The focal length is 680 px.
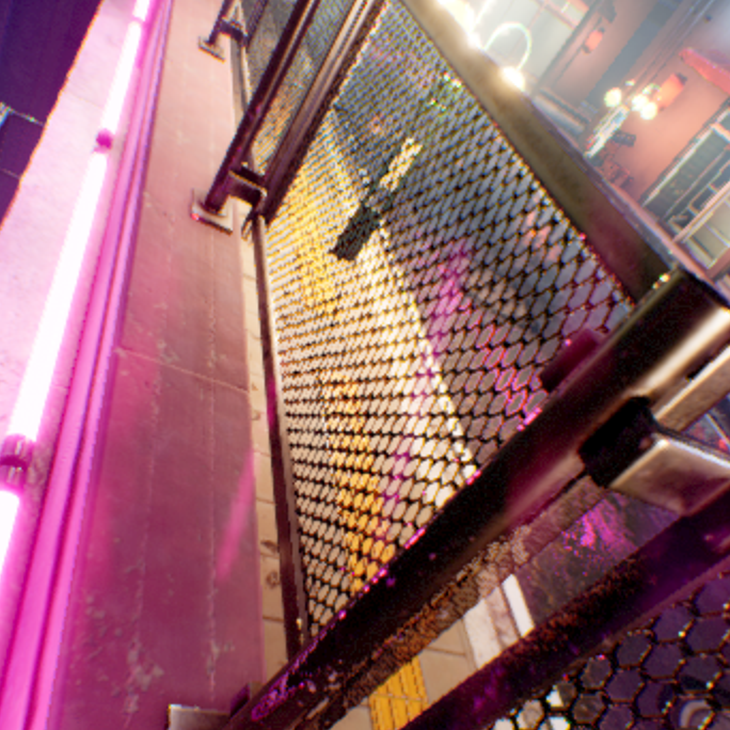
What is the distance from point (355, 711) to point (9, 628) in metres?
1.46

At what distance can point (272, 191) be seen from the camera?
3.08 metres

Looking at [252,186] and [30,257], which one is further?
[30,257]

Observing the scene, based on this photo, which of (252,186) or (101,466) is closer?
(101,466)

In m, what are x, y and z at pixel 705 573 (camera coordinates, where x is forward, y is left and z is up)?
(0.80, -0.39, -0.25)

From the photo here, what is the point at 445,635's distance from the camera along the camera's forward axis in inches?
137

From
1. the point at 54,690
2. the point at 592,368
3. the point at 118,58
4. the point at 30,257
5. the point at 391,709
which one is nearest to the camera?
the point at 592,368

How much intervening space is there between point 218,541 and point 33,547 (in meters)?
1.15

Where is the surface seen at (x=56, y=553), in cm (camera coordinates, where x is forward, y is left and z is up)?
(188, 90, -55)

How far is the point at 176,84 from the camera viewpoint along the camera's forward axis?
4.29m

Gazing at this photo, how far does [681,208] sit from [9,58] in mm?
17193

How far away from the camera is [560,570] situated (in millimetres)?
4899

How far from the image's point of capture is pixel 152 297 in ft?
8.22

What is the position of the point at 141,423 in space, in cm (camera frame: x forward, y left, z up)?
(200, 67, -18)

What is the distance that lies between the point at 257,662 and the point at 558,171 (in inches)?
50.2

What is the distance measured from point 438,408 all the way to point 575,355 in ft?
16.1

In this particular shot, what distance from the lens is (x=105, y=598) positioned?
1.51 metres

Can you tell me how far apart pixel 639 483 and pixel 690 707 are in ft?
15.6

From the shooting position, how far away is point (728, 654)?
5.31 metres

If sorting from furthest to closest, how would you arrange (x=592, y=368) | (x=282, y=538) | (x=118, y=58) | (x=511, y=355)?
(x=511, y=355)
(x=118, y=58)
(x=282, y=538)
(x=592, y=368)

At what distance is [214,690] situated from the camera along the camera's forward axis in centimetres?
148

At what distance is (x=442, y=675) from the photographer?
128 inches

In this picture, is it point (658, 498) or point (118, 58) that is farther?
point (118, 58)
